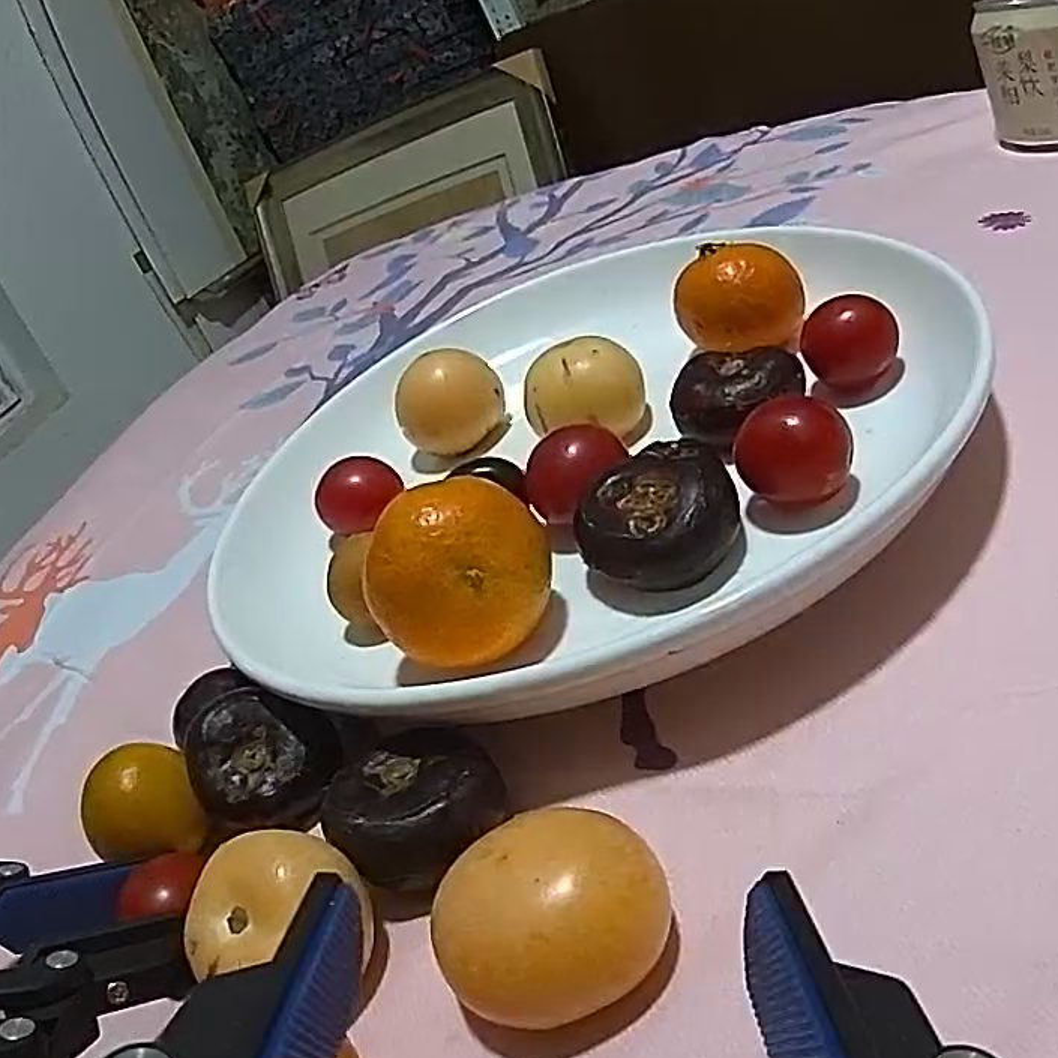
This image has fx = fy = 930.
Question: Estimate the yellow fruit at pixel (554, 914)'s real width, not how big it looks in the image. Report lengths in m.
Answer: 0.043 m.

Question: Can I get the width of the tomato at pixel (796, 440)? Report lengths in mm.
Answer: 30 mm.

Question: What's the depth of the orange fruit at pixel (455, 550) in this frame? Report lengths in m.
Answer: 0.215 m.

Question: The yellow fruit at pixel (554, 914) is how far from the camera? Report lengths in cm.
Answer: 15.0 cm.

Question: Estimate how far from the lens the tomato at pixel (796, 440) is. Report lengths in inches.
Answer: 8.7 in.

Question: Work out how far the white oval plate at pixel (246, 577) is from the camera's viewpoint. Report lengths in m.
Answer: 0.291 m.

